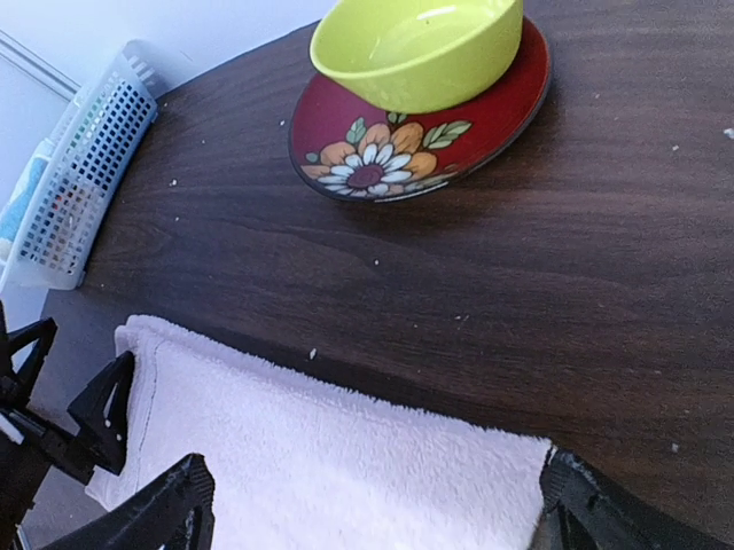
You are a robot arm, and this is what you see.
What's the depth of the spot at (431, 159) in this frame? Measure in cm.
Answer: The spot at (431, 159) sits about 17.9 cm away.
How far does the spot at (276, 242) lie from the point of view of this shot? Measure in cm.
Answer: The spot at (276, 242) sits about 22.4 cm away.
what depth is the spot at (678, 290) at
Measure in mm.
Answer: It's roughly 114 mm from the lens.
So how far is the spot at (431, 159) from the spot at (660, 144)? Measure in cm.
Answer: Looks like 10.9 cm.
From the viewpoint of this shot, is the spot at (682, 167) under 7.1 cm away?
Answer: No.
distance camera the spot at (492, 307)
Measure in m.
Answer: 0.150 m or so.
